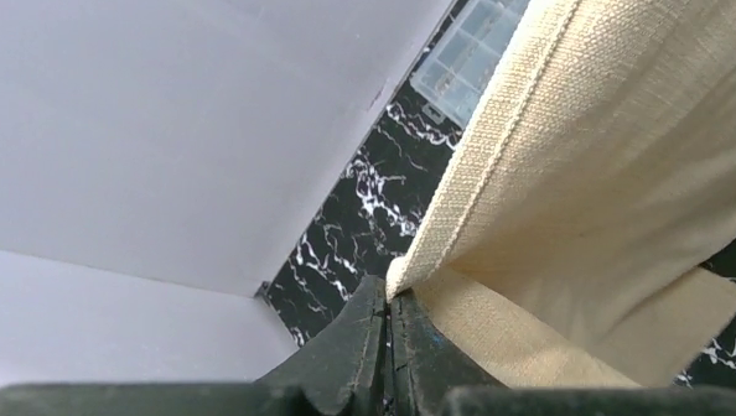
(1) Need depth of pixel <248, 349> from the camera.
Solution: Around 77.8 cm
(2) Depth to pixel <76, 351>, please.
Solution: Around 58.7 cm
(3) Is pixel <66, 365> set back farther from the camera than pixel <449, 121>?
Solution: No
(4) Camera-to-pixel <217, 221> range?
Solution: Around 82.6 cm
